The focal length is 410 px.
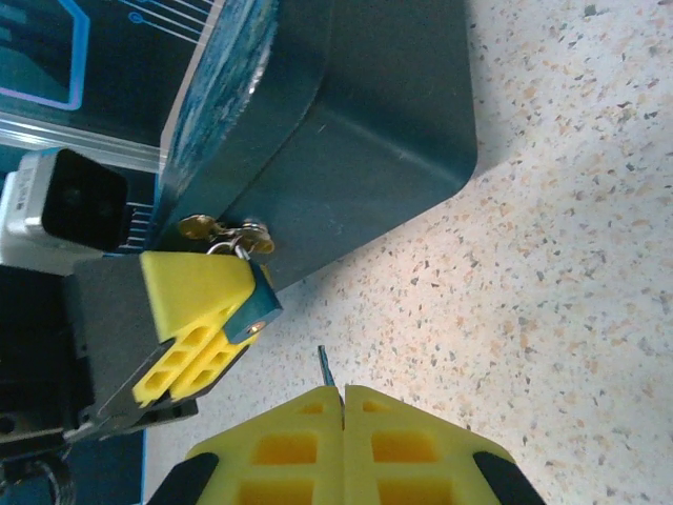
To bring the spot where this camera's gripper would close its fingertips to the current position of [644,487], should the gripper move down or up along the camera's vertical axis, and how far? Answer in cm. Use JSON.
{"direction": "down", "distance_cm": 2.4}

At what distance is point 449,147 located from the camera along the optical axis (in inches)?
5.10

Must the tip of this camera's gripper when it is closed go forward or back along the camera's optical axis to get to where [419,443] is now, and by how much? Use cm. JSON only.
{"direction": "back", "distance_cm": 2.1}

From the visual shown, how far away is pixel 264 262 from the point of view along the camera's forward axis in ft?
0.638

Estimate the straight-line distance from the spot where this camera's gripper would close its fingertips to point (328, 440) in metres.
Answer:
0.025

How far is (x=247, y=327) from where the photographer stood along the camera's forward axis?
0.510 ft

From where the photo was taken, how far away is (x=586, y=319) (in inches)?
4.65

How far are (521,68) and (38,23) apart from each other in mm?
684

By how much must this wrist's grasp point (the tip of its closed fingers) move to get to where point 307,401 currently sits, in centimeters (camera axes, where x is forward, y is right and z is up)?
(-1.0, -0.8, 0.5)

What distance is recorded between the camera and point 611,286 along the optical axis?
0.114 m

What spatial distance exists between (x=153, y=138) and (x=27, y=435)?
30.69 inches

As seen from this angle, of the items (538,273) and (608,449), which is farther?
(538,273)

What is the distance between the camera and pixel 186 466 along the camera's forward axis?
0.201ft

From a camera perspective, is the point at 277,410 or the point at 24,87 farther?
the point at 24,87

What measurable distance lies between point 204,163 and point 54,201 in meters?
0.097

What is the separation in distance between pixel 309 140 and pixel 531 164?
0.251 feet

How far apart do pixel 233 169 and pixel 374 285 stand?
0.325ft

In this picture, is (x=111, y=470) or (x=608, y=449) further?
(x=111, y=470)

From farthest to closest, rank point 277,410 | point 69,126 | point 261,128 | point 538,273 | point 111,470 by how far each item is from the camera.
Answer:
point 69,126 → point 111,470 → point 538,273 → point 261,128 → point 277,410

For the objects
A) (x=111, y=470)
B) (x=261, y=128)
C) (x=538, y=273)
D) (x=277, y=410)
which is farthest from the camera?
(x=111, y=470)

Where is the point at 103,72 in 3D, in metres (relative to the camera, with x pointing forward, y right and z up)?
(0.647, -0.372, 0.293)

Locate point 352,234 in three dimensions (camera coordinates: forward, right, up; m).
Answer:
(0.174, 0.006, 0.010)

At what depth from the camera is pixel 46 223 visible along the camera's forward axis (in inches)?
6.80

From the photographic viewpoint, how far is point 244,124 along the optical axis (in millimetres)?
107

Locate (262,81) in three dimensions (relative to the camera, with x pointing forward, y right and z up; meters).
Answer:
(0.096, -0.018, 0.041)

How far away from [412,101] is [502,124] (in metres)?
0.047

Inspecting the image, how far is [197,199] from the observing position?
0.141m
